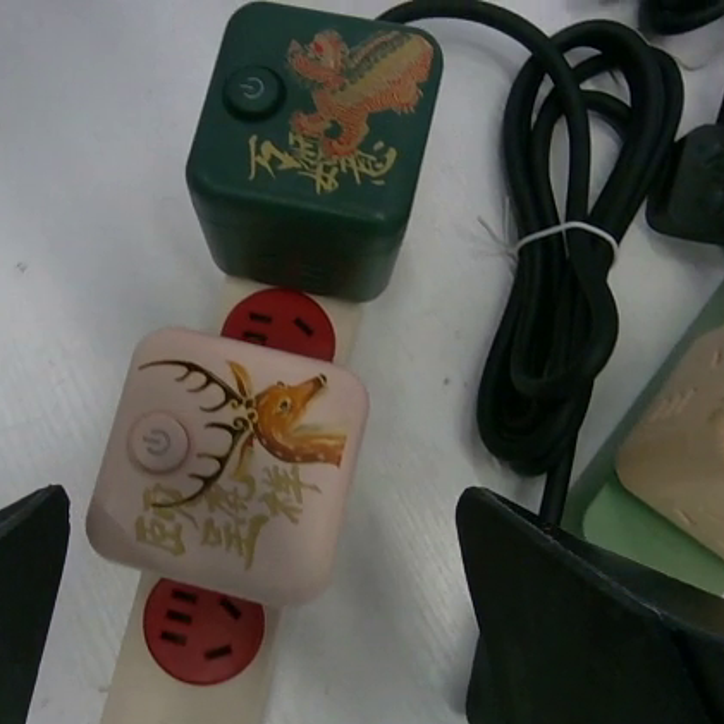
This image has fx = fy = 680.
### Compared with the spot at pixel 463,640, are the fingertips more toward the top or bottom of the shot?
top

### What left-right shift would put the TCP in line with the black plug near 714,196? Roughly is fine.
right 0.15 metres

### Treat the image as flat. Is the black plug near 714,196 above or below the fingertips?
above

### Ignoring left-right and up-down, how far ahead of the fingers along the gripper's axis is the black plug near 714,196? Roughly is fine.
0.12 metres

